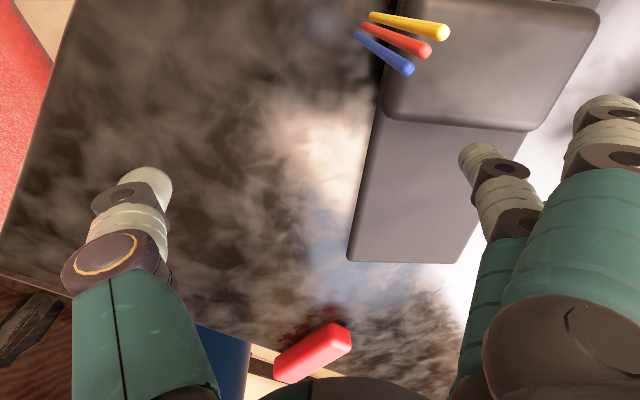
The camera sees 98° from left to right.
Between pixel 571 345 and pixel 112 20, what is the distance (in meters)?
0.30

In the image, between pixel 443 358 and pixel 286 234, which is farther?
pixel 443 358

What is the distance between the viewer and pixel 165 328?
0.09 metres

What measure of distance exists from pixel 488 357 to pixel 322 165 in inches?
9.50

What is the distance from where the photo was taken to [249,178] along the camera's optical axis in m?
0.29

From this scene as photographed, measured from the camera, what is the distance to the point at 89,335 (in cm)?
9.0

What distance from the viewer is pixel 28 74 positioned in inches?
19.04

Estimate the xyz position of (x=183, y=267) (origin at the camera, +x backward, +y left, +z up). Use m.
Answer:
(-0.366, 0.180, -0.089)

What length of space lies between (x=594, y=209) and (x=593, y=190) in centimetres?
1.1

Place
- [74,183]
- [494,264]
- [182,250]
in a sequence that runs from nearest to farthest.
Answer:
[494,264] < [74,183] < [182,250]

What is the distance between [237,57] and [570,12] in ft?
0.77

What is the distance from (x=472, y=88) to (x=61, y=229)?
17.28 inches

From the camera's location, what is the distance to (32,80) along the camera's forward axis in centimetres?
48.9

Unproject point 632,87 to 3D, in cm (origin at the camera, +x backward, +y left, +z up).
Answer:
(-25.7, -28.9, 10.4)

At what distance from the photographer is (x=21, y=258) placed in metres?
0.34

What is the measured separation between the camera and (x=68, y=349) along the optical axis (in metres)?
1.28

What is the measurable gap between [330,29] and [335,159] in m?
0.11

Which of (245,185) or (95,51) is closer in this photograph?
(95,51)

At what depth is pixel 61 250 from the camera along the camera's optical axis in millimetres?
338

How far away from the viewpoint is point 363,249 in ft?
1.11

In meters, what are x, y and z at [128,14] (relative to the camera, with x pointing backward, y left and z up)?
(-0.206, 0.142, 0.137)

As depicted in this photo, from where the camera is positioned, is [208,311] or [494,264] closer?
[494,264]

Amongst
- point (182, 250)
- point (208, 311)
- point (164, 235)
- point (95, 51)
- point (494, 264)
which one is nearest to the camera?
point (494, 264)
